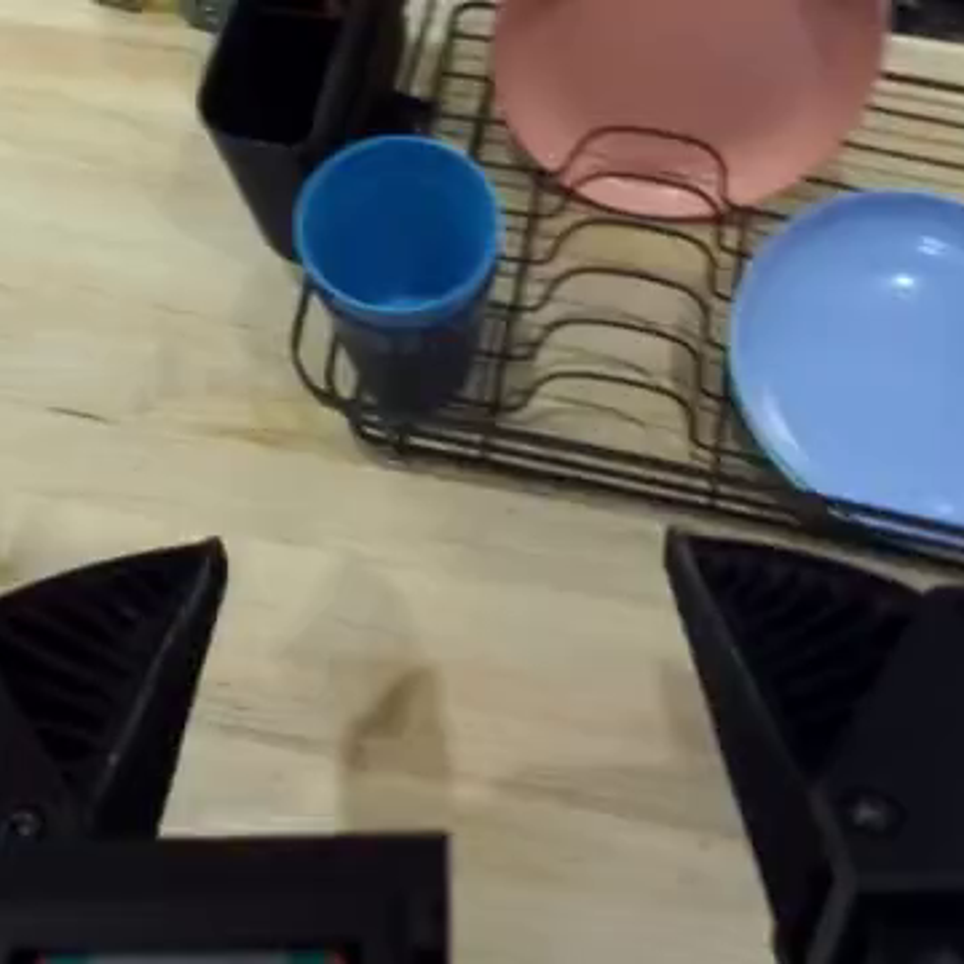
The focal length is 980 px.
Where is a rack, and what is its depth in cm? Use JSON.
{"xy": [590, 411], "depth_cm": 48.9}
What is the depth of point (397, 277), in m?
0.449
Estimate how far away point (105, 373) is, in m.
0.495
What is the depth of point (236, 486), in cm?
47.6
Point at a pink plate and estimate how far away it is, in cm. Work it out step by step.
Pixel: (638, 78)
Endpoints: (502, 109), (860, 109)
Apparent span = 860 - 502 = 358 px
True span: about 17.0 cm
Depth = focal length * true span / apparent span = 980 * 17.0 / 358 = 46.5 cm
